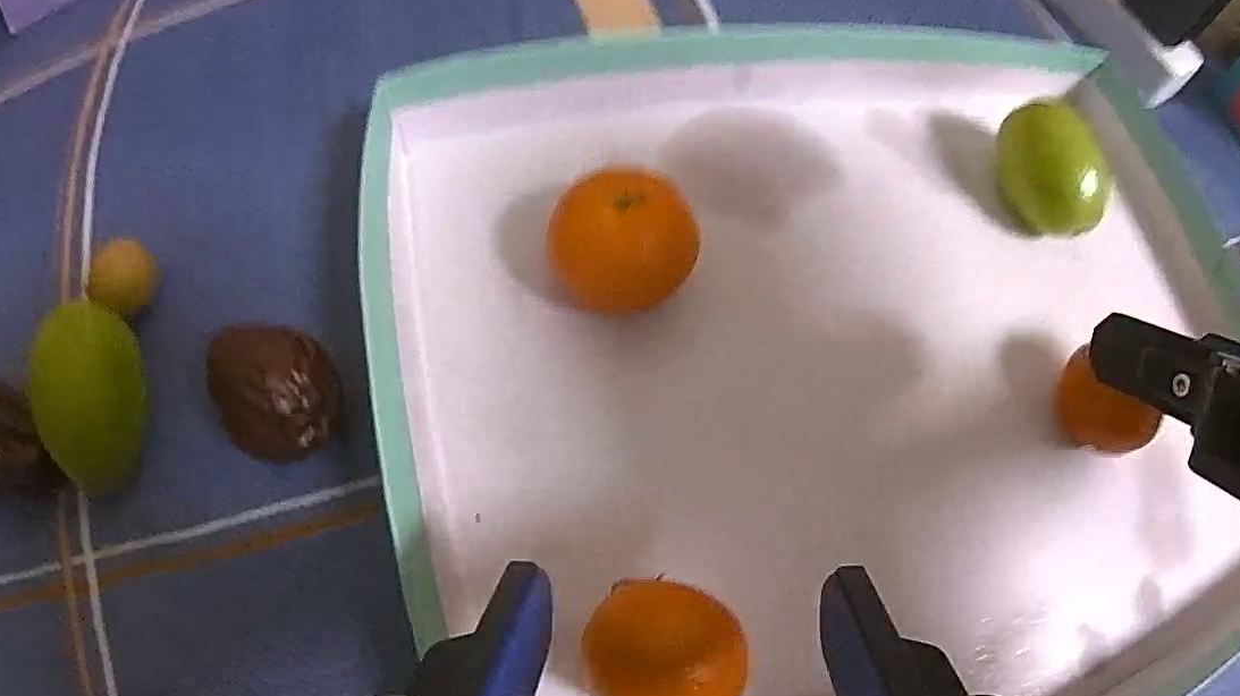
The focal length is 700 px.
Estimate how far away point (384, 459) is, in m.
0.136
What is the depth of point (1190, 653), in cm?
16.8
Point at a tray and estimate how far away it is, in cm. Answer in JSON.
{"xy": [840, 392], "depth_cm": 18.7}
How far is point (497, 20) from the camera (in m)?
0.217
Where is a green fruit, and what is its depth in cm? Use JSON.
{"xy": [1054, 178], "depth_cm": 19.7}
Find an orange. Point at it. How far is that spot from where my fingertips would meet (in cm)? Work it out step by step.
Where the fingertips would meet: pixel (675, 575), depth ≈ 13.1 cm
Orange: pixel (664, 648), depth ≈ 13.0 cm
Ahead = object depth − fingertip depth = 13.0 − 13.1 = -0.1 cm
Right of the fingertips ≈ -0.2 cm
Down from the fingertips ≈ 1.5 cm
Total distance = √(ahead² + right² + down²) = √((-0.1)² + (-0.2)² + 1.5²) = 1.5 cm
